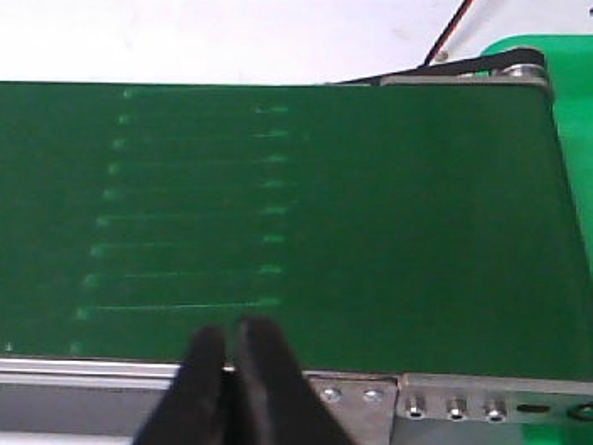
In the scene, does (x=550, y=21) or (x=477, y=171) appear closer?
(x=477, y=171)

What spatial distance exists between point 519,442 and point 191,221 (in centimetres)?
16.7

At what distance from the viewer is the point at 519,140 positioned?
1.234ft

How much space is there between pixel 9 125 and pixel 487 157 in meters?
0.219

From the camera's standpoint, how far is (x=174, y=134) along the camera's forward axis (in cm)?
37.7

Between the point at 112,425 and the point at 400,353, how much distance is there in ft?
0.425

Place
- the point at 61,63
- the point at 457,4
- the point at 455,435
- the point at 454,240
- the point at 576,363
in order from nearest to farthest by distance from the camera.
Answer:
the point at 576,363, the point at 454,240, the point at 455,435, the point at 61,63, the point at 457,4

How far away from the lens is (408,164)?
369 mm

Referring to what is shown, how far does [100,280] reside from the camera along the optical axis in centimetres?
33.2

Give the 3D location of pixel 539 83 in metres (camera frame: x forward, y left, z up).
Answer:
(0.396, -0.113, 0.065)

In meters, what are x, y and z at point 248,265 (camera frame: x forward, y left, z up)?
(0.337, 0.020, -0.017)

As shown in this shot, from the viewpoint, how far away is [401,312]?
0.326 metres

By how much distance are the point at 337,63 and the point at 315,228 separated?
0.184 metres

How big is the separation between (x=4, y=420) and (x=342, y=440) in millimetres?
309

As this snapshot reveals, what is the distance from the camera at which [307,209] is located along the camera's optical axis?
1.161 ft

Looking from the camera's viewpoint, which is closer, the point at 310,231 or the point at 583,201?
the point at 310,231

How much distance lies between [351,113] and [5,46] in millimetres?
250

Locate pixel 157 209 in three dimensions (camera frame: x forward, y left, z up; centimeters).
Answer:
(35.3, 6.0, 0.5)

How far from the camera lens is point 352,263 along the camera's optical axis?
0.338 metres

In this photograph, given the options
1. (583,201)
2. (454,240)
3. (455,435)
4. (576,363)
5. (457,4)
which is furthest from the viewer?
(457,4)

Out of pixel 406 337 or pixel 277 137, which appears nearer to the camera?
pixel 406 337

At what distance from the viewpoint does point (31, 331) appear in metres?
0.319

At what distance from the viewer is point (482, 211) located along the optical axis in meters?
0.354
